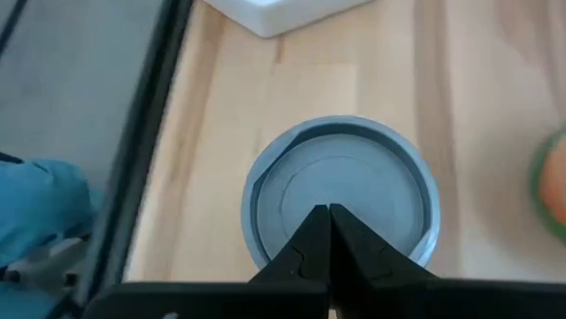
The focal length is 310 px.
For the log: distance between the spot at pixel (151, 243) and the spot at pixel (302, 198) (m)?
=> They're about 0.070 meters apart.
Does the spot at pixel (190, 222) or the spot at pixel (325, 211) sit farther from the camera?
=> Farther: the spot at pixel (190, 222)
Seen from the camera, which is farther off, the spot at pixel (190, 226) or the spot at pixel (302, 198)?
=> The spot at pixel (190, 226).
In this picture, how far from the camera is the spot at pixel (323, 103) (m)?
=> Approximately 0.139 meters.
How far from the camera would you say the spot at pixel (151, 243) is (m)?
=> The spot at pixel (151, 243) sits about 0.132 meters away.
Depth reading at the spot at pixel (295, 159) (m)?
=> Close to 0.113 meters.
